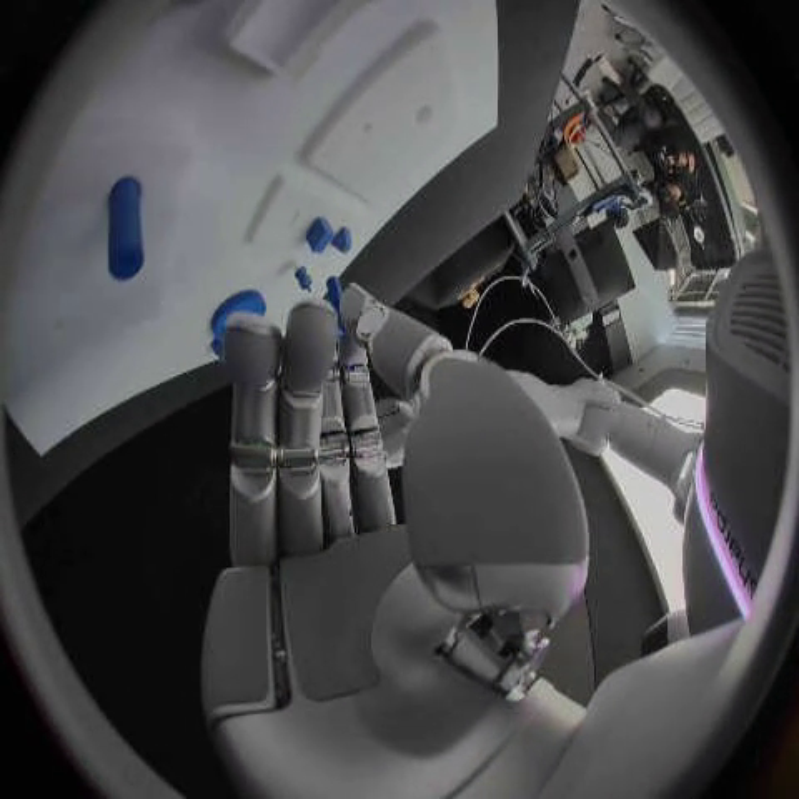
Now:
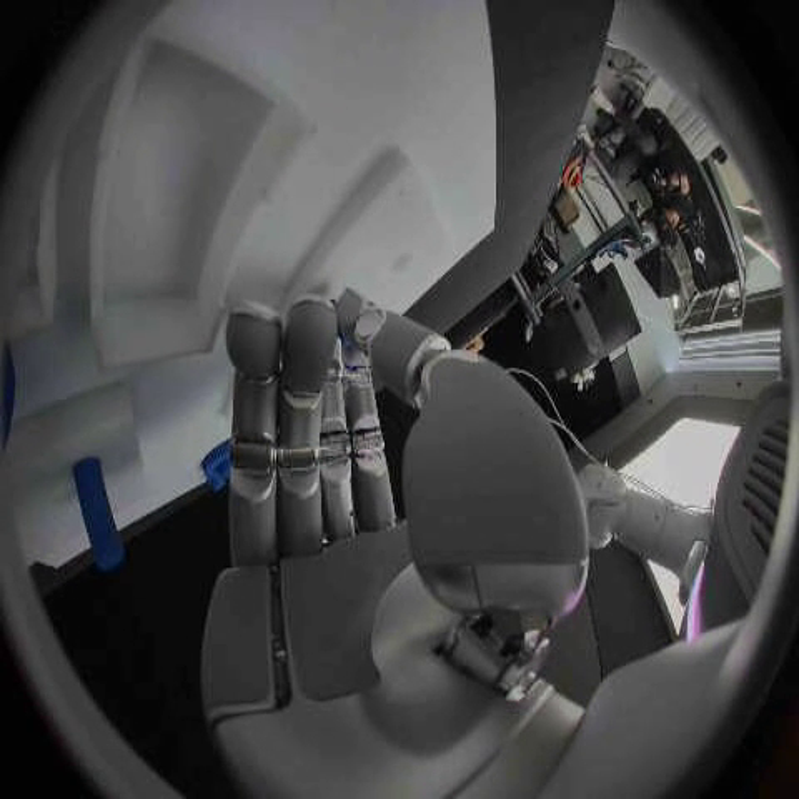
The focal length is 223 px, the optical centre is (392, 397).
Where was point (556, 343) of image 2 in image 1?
[551, 292]
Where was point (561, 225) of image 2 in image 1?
[561, 179]
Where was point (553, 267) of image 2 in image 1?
[550, 220]
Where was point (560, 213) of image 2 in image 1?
[559, 167]
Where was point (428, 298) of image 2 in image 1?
[435, 191]
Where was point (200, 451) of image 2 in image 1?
[214, 298]
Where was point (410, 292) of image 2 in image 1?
[422, 167]
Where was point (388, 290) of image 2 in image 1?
[407, 152]
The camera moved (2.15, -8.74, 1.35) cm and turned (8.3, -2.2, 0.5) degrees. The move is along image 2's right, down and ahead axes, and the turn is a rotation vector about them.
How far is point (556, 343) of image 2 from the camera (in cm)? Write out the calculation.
In image 1: (551, 292)
Lens distortion: too large to triangulate
Estimated depth ≈ 95.7 cm
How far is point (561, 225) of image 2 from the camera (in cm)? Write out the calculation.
In image 1: (561, 179)
Lens distortion: too large to triangulate
Estimated depth ≈ 75.2 cm
